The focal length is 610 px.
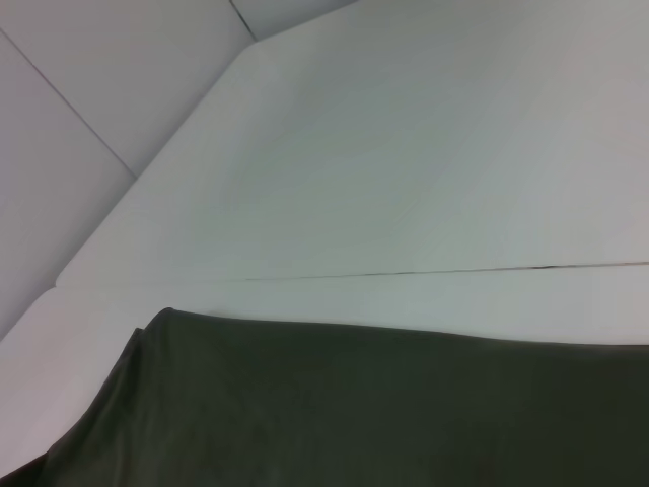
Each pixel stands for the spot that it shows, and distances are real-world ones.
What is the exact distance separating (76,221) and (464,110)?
616 millimetres

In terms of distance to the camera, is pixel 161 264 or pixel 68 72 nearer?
pixel 161 264

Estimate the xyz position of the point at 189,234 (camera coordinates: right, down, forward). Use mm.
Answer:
(-171, -14, 745)

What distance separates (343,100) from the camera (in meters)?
0.778

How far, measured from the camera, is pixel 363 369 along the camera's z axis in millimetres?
430

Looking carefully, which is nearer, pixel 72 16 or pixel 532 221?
pixel 532 221

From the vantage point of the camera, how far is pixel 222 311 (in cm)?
58.1

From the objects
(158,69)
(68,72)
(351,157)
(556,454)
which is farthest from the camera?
(158,69)

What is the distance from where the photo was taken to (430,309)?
1.438ft

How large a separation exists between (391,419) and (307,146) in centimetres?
42.7

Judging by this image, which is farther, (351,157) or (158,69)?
(158,69)

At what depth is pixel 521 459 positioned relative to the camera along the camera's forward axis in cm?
32.5

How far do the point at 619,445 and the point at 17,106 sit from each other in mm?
855

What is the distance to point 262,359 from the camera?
1.627 feet

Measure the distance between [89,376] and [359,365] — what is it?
335 mm

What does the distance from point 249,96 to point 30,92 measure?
0.314m

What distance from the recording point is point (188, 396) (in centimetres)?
51.0

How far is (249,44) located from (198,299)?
0.723m

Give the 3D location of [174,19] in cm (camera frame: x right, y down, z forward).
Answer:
(-26.7, -38.9, 106.4)

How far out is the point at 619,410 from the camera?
0.315 metres

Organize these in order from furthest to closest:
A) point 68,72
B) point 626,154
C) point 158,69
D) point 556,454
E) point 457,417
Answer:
point 158,69 > point 68,72 > point 626,154 > point 457,417 > point 556,454

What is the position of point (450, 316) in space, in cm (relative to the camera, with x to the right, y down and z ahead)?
(8.3, 4.8, 42.4)

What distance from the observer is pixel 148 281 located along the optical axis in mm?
714
